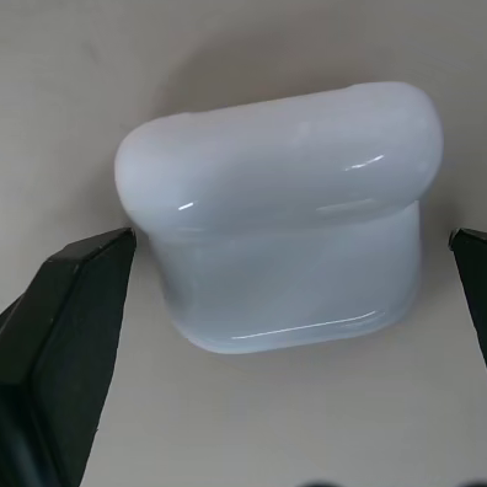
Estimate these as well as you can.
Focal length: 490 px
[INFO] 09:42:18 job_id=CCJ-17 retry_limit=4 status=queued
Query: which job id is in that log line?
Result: The job id is CCJ-17.
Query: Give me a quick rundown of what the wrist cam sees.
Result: A glossy white case with rounded edges sits on a plain, light greyish surface. Dark gripper jaws come in from the left and right edges, with the case between them and a soft shadow around it.
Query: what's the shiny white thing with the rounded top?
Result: It looks like a small earbud charging case.
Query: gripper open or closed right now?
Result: Open, jaws apart
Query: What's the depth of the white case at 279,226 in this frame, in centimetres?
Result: Somewhere near 8.0 centimetres.
